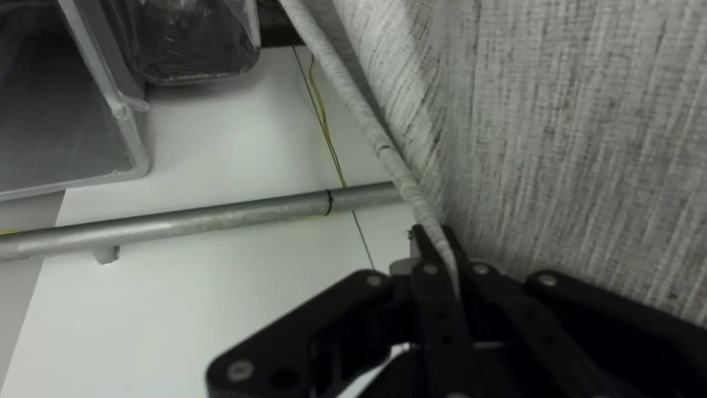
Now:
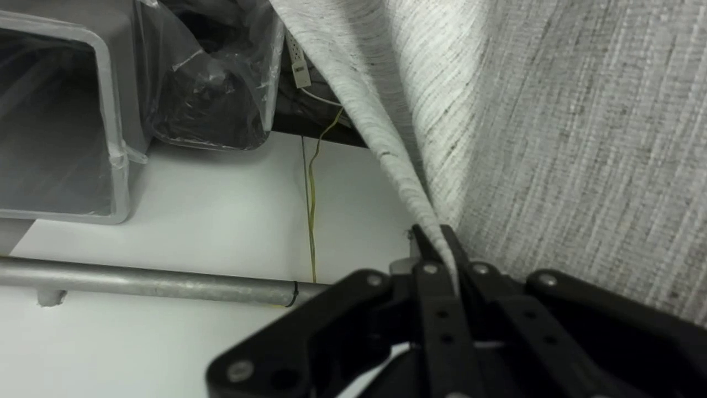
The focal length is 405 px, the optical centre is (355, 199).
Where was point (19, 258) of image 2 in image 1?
[65, 227]
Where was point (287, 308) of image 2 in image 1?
[326, 216]
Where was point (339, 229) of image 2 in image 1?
[356, 132]
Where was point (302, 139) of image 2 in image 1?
[294, 49]
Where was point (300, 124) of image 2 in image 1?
[286, 34]
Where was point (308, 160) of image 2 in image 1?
[306, 70]
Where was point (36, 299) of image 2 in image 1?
[95, 259]
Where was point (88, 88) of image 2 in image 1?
[63, 46]
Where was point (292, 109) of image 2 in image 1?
[274, 20]
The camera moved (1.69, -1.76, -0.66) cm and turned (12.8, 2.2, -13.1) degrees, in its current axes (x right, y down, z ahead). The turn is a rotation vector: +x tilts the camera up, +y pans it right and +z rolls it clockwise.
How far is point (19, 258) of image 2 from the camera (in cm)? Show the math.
Match in image 1: (65, 227)
Lens distortion: small
With the camera's turn undone = (65, 227) rotated by (-12.8, -2.2, 13.1) degrees = (25, 249)
Parallax in y = 249 − 258 = -9 px, too small to triangulate
Estimated depth ≈ 68.0 cm
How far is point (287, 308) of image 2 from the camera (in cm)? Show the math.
Match in image 1: (326, 216)
Lens distortion: small
With the camera's turn undone = (326, 216) rotated by (-12.8, -2.2, 13.1) degrees = (295, 299)
Parallax in y = 299 − 308 = -9 px, too small to triangulate
Estimated depth ≈ 73.7 cm
